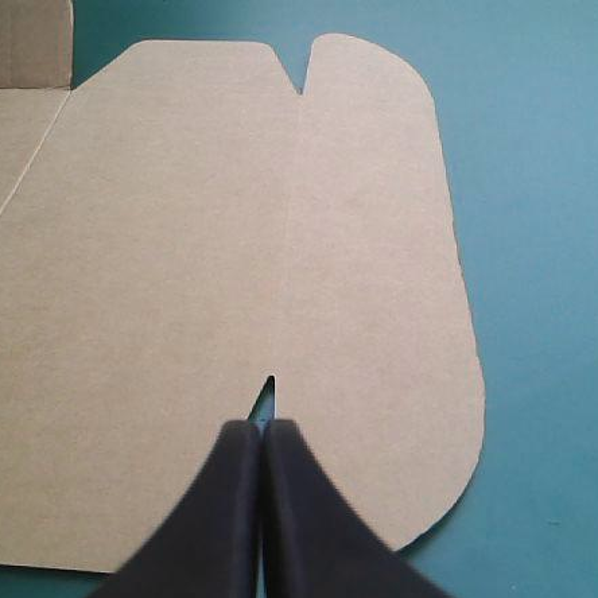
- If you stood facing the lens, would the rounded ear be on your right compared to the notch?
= no
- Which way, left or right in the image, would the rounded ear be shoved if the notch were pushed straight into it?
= right
